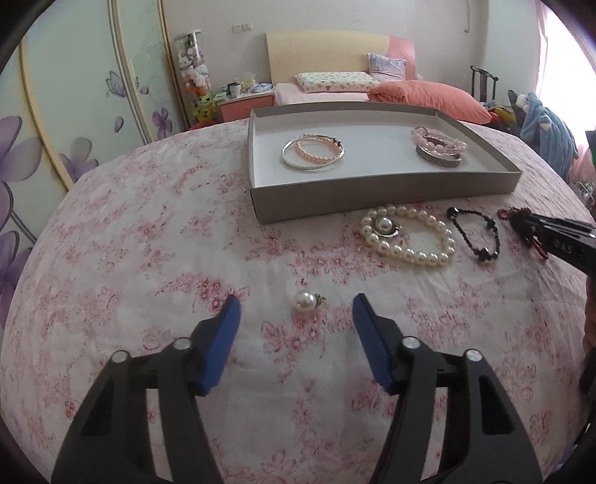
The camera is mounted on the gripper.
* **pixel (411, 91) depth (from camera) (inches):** 36.2
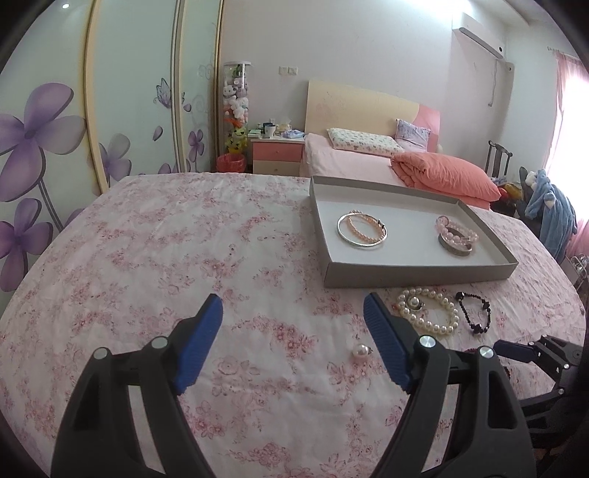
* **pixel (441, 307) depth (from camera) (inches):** 8.0
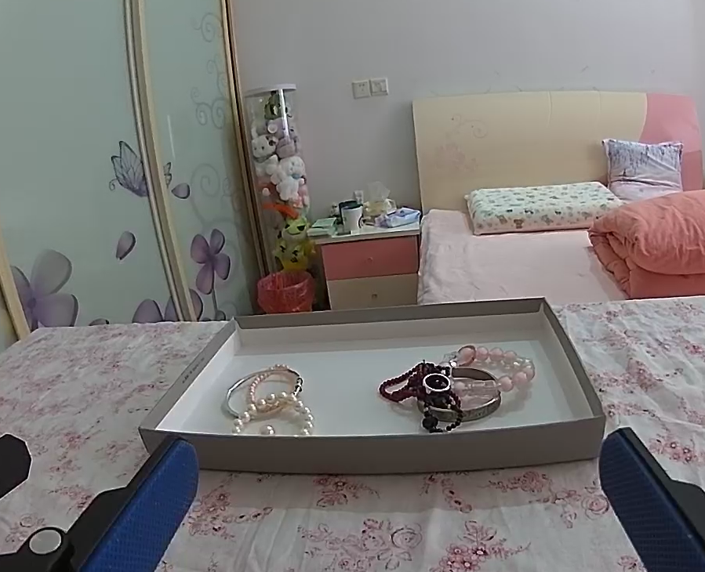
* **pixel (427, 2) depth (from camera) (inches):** 81.8
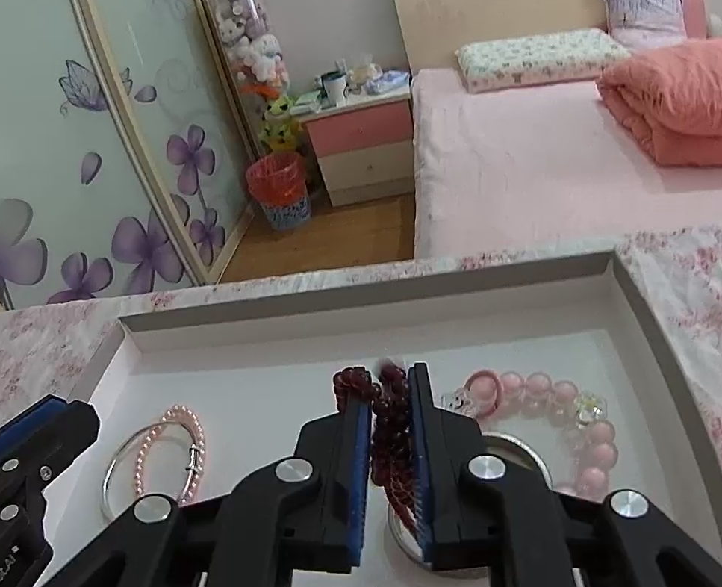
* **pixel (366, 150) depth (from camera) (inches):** 73.7
